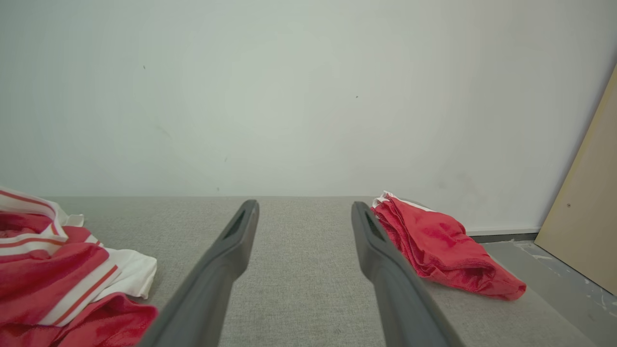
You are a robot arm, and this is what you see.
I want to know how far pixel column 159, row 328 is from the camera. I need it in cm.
Roughly 5.4cm from the viewpoint.

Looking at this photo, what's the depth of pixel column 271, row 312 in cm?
Close to 22.5cm.

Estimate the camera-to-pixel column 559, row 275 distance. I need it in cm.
Depth: 76.4cm.

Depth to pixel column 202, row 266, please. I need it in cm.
About 7.2cm from the camera.

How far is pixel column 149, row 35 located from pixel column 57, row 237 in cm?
That's roughly 56.5cm.

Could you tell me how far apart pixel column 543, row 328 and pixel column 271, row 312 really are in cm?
I'd say 28.6cm.

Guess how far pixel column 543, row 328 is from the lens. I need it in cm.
Estimated at 23.3cm.

